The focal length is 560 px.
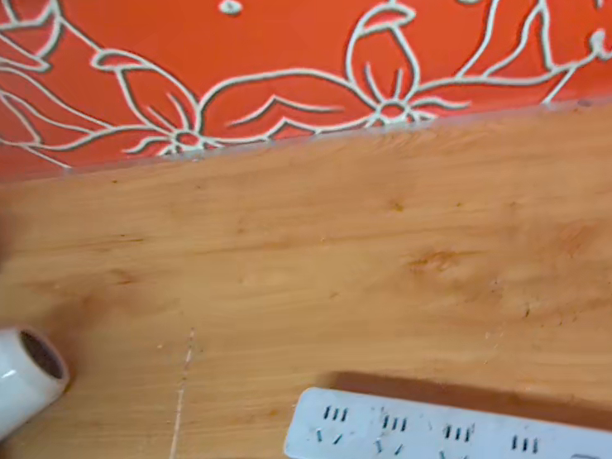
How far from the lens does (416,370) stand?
1.330 ft

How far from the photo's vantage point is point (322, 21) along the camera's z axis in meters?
0.544

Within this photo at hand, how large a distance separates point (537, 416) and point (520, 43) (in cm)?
33.0

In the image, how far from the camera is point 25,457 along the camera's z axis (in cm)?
50.0

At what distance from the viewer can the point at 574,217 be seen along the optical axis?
0.424 metres

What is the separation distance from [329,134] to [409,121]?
0.290ft

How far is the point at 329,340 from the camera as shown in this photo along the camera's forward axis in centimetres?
45.1

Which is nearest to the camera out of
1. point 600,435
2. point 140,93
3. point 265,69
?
point 600,435

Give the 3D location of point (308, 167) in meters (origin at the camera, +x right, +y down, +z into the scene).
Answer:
(0.009, -0.060, 0.585)

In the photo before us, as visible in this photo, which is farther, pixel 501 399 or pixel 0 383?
pixel 0 383

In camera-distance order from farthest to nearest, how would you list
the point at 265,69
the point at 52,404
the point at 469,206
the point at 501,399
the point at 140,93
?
1. the point at 140,93
2. the point at 265,69
3. the point at 52,404
4. the point at 469,206
5. the point at 501,399

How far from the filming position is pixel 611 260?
387 millimetres

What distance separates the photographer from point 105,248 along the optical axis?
618mm

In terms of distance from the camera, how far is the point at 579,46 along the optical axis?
492mm

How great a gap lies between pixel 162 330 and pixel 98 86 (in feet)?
0.879

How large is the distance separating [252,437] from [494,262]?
0.218m

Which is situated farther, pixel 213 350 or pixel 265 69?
pixel 265 69

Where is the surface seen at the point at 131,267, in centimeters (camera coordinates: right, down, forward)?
(-15.1, 3.2, 58.6)

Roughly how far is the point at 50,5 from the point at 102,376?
32.1 centimetres

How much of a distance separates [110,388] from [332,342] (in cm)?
18.5

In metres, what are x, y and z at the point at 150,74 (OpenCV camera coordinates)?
(-0.146, -0.148, 0.629)

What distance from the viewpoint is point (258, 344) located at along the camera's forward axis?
0.475m
